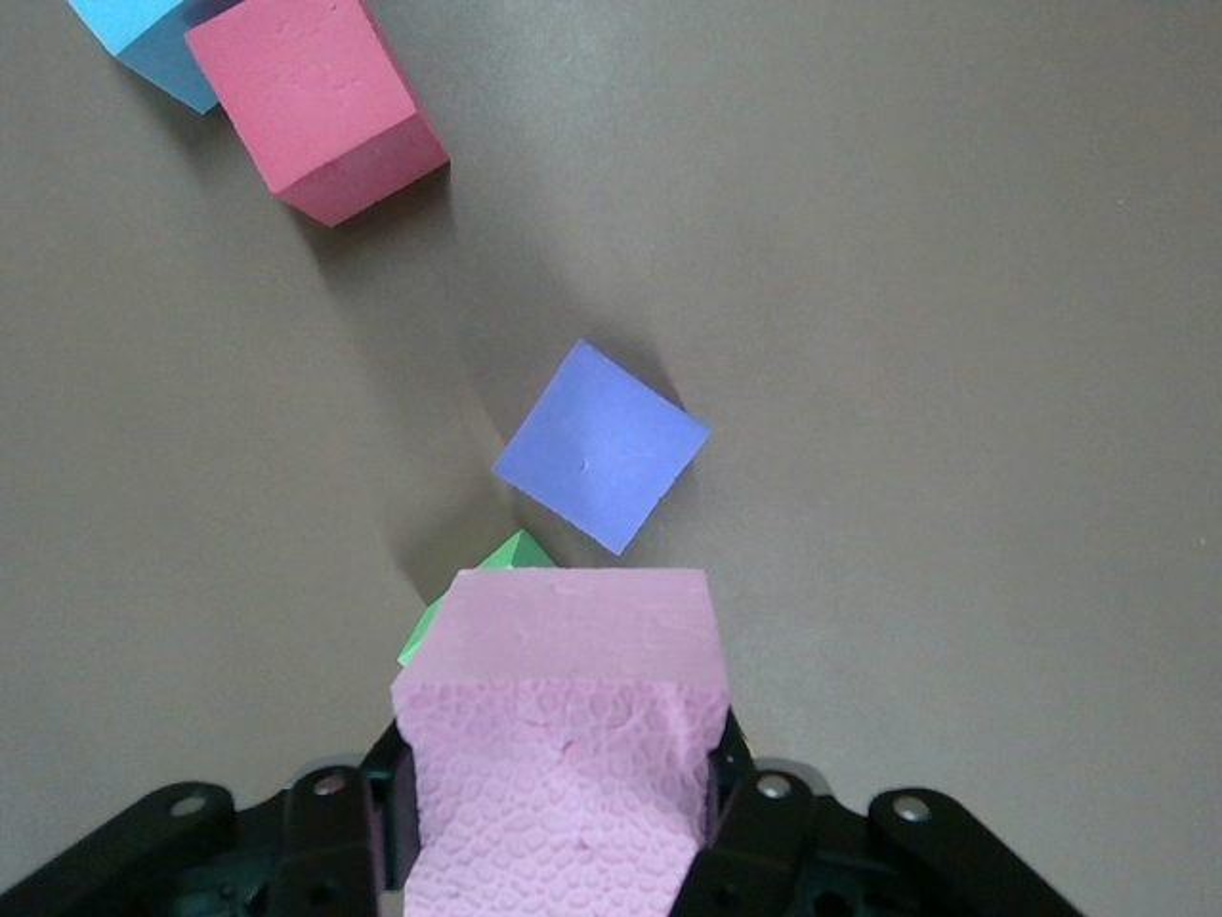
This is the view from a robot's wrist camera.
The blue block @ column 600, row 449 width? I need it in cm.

Width-wise, the blue block @ column 600, row 449 comes in at 5.8 cm.

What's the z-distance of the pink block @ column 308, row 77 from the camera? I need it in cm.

The pink block @ column 308, row 77 appears at a camera distance of 25.4 cm.

